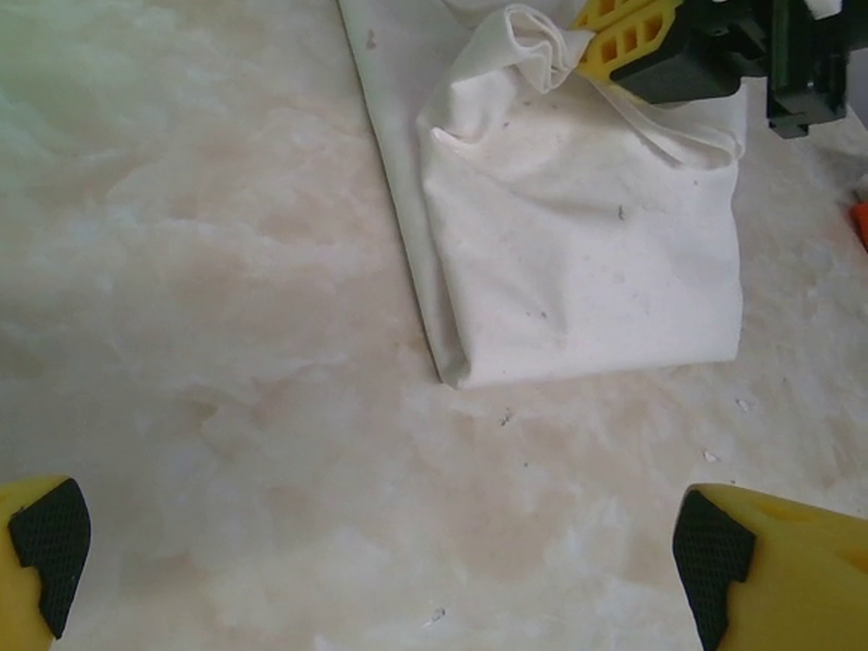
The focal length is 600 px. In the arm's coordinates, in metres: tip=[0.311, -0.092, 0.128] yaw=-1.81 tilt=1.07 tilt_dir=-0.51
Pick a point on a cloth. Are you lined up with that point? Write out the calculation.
Cloth: at (563, 209)
Spot straight below the gripper: (216, 579)
Error right in the picture ≈ 0.133 m
Error up in the picture ≈ 0.161 m
Picture right, in the arm's axes = (cos(yaw), sin(yaw)) = (cos(-1.81), sin(-1.81)) = (-0.237, -0.972)
Picture up, in the arm's axes = (-sin(yaw), cos(yaw)) = (0.972, -0.237)
Move = error right · picture right + error up · picture up = 0.133 · (-0.237, -0.972) + 0.161 · (0.972, -0.237) = (0.125, -0.167) m
Target = tip + move = (0.311, -0.092) + (0.125, -0.167) = (0.436, -0.259) m
Distance to move = √(0.125² + (-0.167)²) = 0.209 m
Lined up (within 0.02 m)? 0.209 ≥ 0.02, so no
